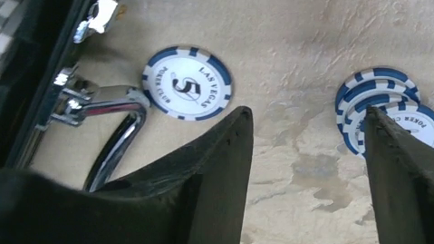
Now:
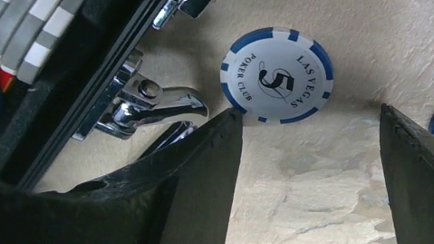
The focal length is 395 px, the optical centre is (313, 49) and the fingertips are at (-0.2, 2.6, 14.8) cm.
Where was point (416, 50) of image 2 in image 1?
[307, 42]
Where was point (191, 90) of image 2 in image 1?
[131, 87]
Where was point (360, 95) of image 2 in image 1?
[271, 83]
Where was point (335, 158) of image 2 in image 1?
[264, 136]
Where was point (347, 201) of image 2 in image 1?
[284, 173]
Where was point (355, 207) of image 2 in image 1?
[292, 178]
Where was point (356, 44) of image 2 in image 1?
[257, 41]
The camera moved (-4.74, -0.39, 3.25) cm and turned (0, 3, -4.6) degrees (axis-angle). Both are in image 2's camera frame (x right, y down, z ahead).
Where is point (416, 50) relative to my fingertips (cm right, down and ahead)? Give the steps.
In image 1: (307, 42)
Lens distortion: small
Without the rotation = (307, 42) rotated by (0, -3, 4.6) degrees = (287, 41)
Disparity in x = 287 - 416 = -129 px
Pixels from centre = 287 - 313 = -26 px
Depth = (focal length * move right - pixels from centre * move ahead) / disparity = (395 * (-4.74) - (-26) * 3.25) / (-129) = (-1872.3 - (-84.5)) / (-129) = -1787.8 / (-129) = 13.9 cm
Right of the camera = (x - centre x) * depth / focal length = (416 - 313) * 13.9 / 395 = 3.6 cm
Down from the camera = (y - centre y) * depth / focal length = (50 - 49) * 13.9 / 395 = 0.0 cm
From the fingertips = (right, down, depth) - fingertips = (3.6, 0.0, 13.9) - (-0.2, 2.6, 14.8) = (3.8, -2.6, -0.9) cm
Between the fingers? no
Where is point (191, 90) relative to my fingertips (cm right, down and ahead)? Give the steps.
In image 1: (131, 87)
Lens distortion: small
Without the rotation = (131, 87) rotated by (0, -3, 4.6) degrees = (103, 72)
Disparity in x = 103 - 191 = -88 px
Pixels from centre = 103 - 313 = -210 px
Depth = (focal length * move right - pixels from centre * move ahead) / disparity = (395 * (-4.74) - (-210) * 3.25) / (-88) = (-1872.3 - (-682.5)) / (-88) = -1189.8 / (-88) = 13.5 cm
Right of the camera = (x - centre x) * depth / focal length = (191 - 313) * 13.5 / 395 = -4.2 cm
Down from the camera = (y - centre y) * depth / focal length = (90 - 49) * 13.5 / 395 = 1.4 cm
From the fingertips = (right, down, depth) - fingertips = (-4.2, 1.4, 13.5) - (-0.2, 2.6, 14.8) = (-4.0, -1.2, -1.3) cm
Between the fingers? maybe
